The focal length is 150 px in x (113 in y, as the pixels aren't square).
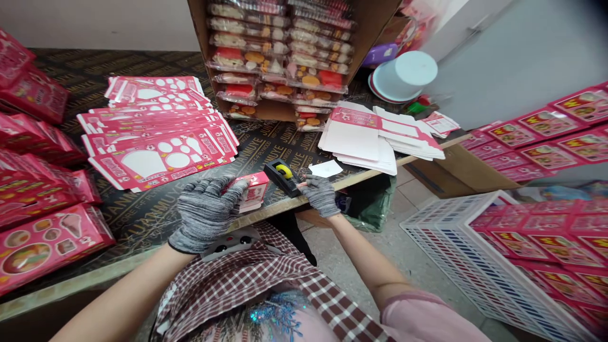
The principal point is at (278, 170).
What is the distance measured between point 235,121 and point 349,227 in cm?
58.9

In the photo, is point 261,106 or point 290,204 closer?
point 290,204

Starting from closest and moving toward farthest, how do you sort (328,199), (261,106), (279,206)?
(328,199) → (279,206) → (261,106)

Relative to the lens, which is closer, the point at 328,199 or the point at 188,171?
the point at 328,199

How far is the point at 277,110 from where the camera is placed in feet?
2.088

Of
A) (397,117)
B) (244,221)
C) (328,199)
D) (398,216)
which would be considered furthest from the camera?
(398,216)

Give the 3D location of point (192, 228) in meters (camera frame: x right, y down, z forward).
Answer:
(-0.113, 0.101, 0.199)

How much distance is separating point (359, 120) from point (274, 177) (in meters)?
0.515

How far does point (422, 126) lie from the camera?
77.1cm

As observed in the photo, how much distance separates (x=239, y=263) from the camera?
333 mm

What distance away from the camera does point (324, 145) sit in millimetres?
565

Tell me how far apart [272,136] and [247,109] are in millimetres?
190

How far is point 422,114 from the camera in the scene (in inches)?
34.63

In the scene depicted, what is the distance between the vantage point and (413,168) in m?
1.423

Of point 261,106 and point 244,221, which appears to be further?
point 261,106

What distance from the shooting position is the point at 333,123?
2.061ft

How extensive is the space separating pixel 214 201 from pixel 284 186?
0.885 feet

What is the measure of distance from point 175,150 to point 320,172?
45.6 cm

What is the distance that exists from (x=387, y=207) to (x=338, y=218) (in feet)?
1.470

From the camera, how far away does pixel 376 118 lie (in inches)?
26.24

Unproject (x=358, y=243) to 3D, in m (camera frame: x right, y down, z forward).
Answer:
(0.171, 0.207, 0.324)

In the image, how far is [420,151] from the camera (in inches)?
24.84

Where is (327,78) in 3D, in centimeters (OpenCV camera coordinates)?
(15.0, -37.3, 46.7)
